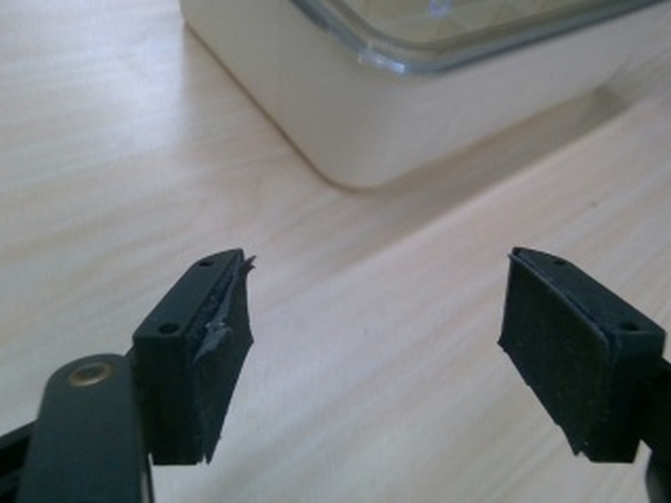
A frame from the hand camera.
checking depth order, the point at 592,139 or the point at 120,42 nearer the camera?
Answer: The point at 120,42 is in front.
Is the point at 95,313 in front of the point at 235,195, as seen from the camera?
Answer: yep
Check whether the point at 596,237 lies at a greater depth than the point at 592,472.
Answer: yep
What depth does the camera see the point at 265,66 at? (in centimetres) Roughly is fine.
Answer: It's about 23 centimetres away.
